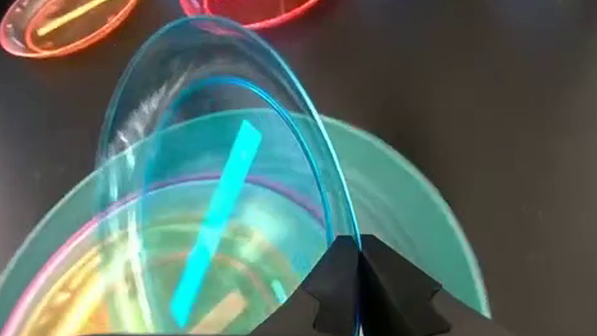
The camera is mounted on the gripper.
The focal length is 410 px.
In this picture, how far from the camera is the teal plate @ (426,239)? Roughly 190 mm from the viewpoint.
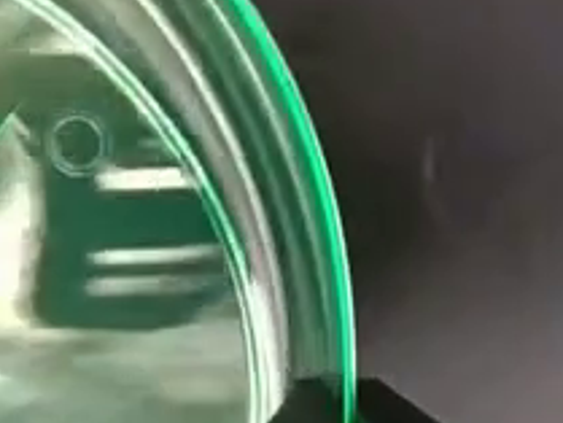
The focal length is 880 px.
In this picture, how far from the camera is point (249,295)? Roughly 129 mm from the viewpoint.
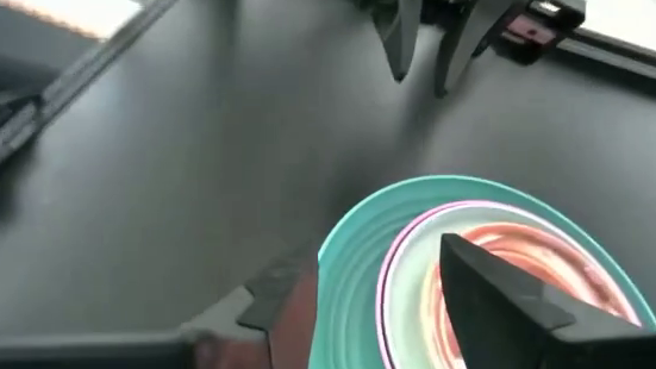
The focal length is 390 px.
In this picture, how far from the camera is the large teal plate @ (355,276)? Roughly 250 mm from the viewpoint.
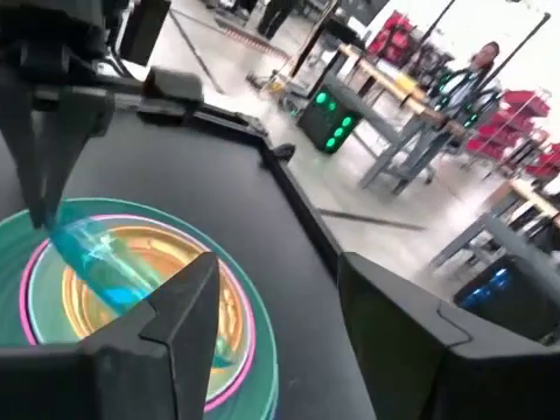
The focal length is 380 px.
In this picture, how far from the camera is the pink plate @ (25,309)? Roughly 235 mm from the viewpoint.
